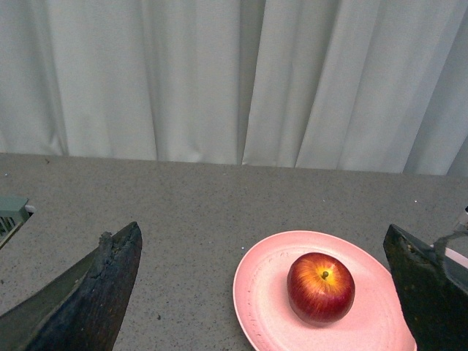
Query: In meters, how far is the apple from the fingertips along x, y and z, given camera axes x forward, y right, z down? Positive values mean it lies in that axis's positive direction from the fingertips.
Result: [0.232, 0.090, 0.103]
